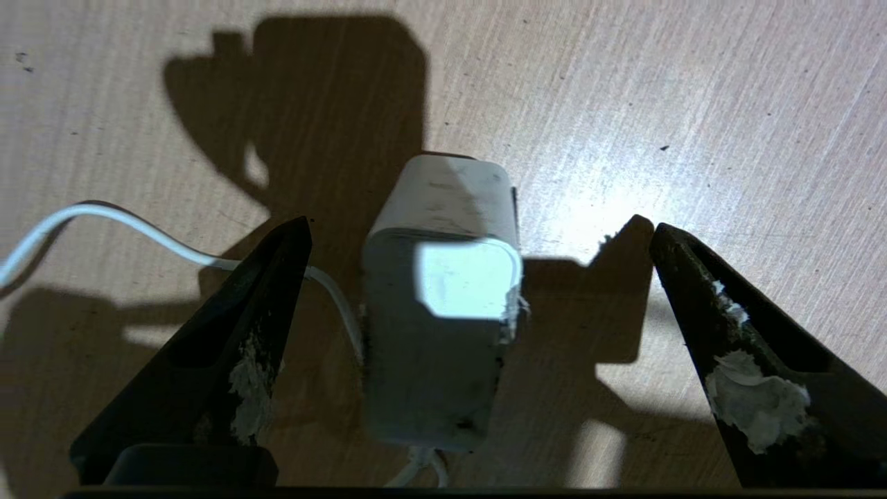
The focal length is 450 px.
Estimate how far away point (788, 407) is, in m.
0.073
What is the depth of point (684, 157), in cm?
12.5
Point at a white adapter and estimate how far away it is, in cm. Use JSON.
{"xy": [441, 257], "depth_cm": 7.9}
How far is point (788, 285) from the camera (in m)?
0.129
